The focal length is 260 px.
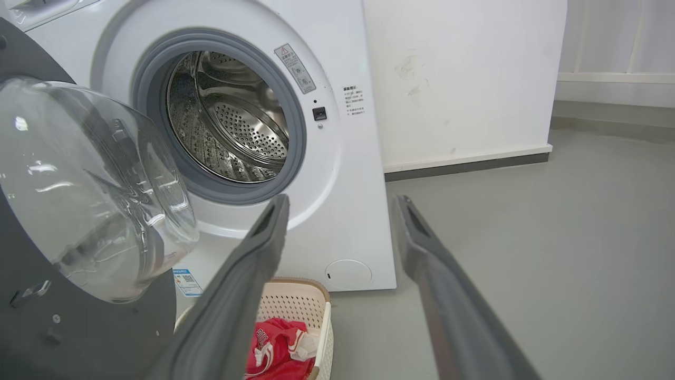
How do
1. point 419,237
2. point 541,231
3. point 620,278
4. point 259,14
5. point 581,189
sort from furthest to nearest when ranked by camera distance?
point 581,189 > point 541,231 > point 620,278 > point 259,14 > point 419,237

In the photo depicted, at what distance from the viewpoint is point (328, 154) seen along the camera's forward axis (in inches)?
19.66

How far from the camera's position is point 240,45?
41.9 centimetres

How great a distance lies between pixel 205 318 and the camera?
0.199 ft

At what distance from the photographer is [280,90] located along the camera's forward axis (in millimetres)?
449

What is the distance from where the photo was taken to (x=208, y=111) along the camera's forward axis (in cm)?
87.2

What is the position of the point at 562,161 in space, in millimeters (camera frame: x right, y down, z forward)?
(920, -107, 1016)

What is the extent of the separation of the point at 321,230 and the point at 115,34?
519 millimetres

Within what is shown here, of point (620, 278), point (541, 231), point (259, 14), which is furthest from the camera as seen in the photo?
point (541, 231)

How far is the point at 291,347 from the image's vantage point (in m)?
0.50

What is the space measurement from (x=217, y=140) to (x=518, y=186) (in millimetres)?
1090

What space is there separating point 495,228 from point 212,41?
34.34 inches

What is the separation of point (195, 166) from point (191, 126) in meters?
0.26

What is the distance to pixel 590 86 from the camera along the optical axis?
48.30 inches

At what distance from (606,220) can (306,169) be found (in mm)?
891

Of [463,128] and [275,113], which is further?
[463,128]

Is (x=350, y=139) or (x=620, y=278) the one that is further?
(x=620, y=278)

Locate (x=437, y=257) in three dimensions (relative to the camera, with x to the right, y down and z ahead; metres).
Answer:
(0.032, 0.021, 0.080)

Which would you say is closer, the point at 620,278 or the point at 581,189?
the point at 620,278

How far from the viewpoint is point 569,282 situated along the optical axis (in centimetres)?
59.4

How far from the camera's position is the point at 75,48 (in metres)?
0.43

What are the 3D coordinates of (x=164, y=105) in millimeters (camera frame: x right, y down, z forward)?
(-365, -178, 550)
